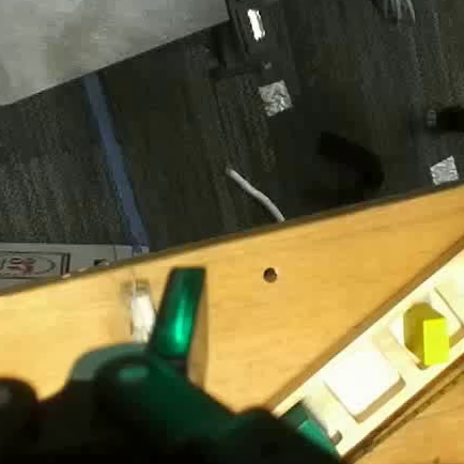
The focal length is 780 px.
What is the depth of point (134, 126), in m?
1.297
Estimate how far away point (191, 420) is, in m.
0.100
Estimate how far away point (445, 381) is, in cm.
50.4
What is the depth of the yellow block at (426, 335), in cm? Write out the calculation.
Real size ≈ 3.8 cm
Edges: (417, 303), (435, 365)
Apparent size = √((435 - 417)² + (365 - 303)²) = 65 px
Depth = focal length · real size / apparent size = 780 · 3.8 / 65 = 45.6 cm
